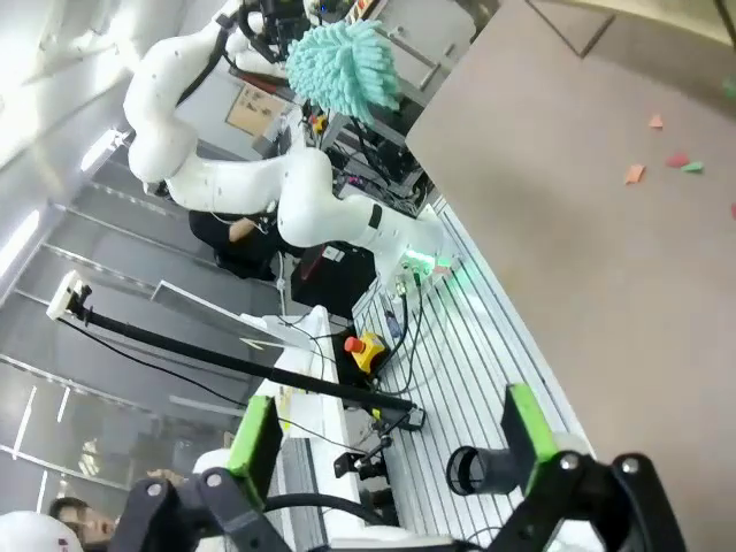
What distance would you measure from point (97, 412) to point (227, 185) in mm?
2511

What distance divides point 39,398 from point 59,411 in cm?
16.8

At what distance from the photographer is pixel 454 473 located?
0.607m

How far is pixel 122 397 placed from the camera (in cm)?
259.0

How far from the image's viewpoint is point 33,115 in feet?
6.153

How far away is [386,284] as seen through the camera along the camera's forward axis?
100.8 cm

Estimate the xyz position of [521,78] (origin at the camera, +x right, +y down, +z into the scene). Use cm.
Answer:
(29.3, -39.6, 69.1)

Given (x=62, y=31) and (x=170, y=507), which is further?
(x=62, y=31)

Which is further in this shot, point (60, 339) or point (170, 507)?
point (60, 339)

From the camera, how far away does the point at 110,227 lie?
334.4 centimetres

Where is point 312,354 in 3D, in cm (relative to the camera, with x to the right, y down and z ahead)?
(-15.3, 18.8, 109.7)

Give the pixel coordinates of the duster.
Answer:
(342,63)

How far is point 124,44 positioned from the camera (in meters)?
2.839

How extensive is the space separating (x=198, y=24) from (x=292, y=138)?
3053 millimetres

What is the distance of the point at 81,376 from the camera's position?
2450 mm

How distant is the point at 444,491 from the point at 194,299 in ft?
2.038

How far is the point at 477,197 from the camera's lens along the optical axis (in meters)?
0.705

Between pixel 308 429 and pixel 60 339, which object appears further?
pixel 60 339
